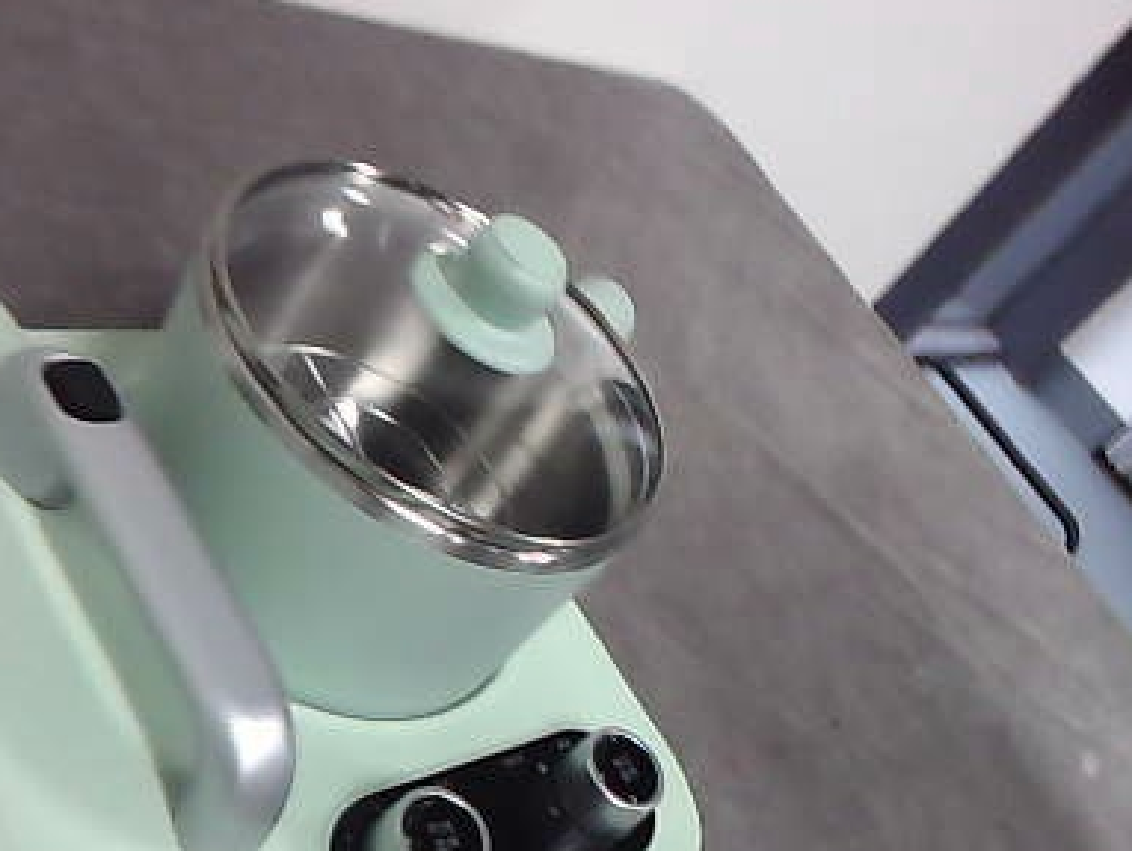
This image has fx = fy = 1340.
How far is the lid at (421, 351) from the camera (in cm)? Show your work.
Real span ≈ 15.2 cm
Edges: (212, 239), (656, 477)
Span in the image = √((656 - 212)² + (477 - 239)²) = 504 px
Depth = focal length · real span / span in the image = 1340 · 15.2 / 504 = 40.4 cm
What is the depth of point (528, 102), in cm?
90.6
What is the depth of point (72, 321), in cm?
53.5
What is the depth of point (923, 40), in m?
1.265
